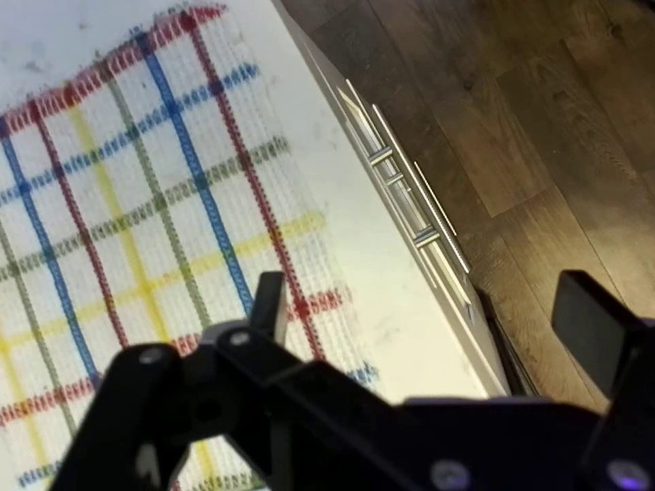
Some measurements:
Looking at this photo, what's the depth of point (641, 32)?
The camera is 1025 mm from point (641, 32).

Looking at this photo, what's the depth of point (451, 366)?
The camera is 261 mm from point (451, 366).

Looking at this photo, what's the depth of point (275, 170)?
The camera is 276 mm from point (275, 170).

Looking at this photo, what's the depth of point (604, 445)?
The camera is 75 mm from point (604, 445).

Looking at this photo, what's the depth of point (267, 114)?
The camera is 275 mm from point (267, 114).

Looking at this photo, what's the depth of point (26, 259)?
The camera is 321 mm from point (26, 259).

